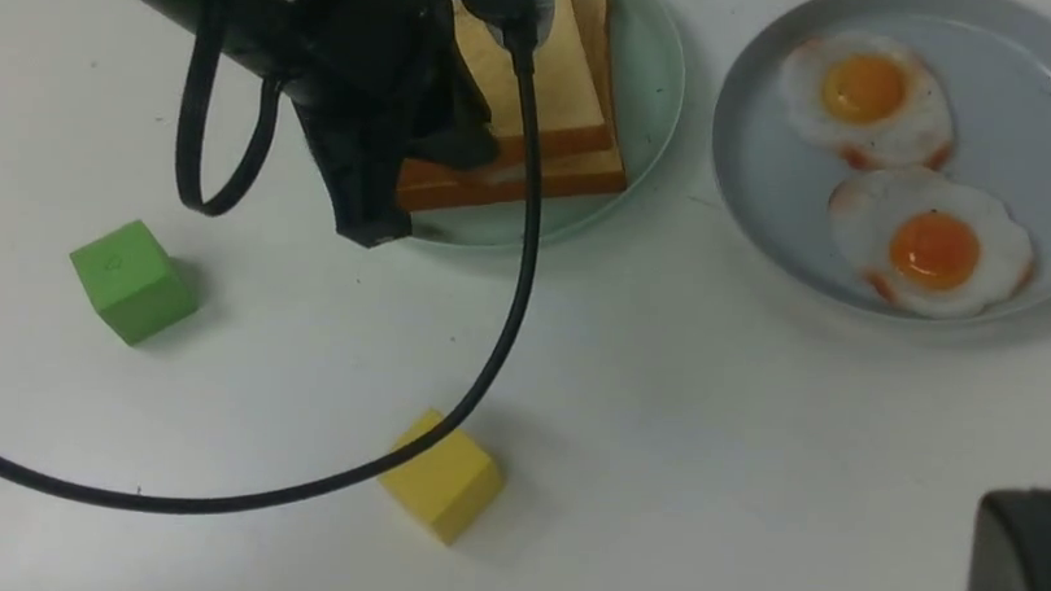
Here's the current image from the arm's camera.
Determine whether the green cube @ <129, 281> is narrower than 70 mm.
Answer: Yes.
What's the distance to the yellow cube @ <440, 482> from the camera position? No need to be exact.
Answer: It's about 45 cm away.
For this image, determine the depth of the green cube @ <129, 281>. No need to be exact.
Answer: Around 50 cm.
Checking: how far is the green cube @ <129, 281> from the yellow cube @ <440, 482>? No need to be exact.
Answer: Approximately 17 cm.
